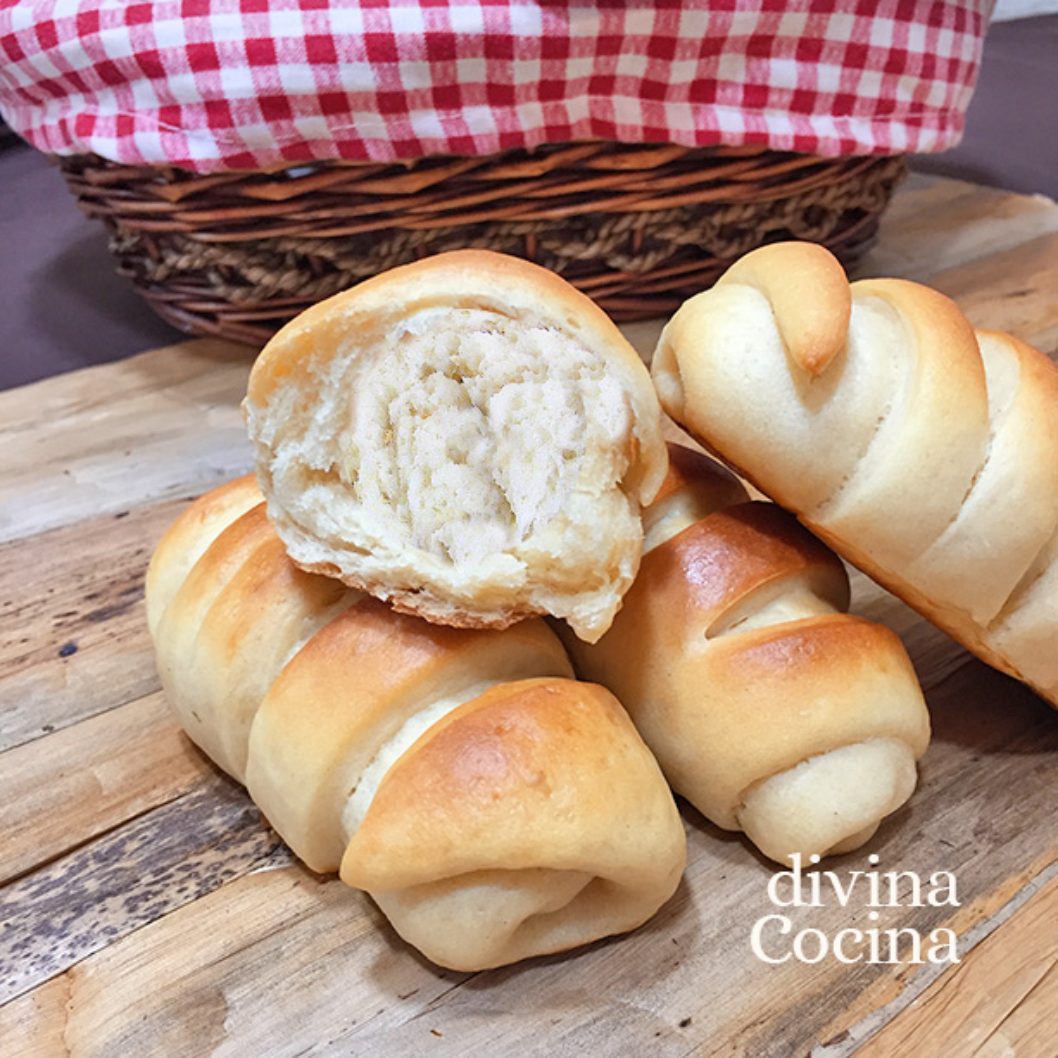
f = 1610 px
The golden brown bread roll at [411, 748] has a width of 5.9 centimeters.
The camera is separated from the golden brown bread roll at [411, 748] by 30.3 centimeters.
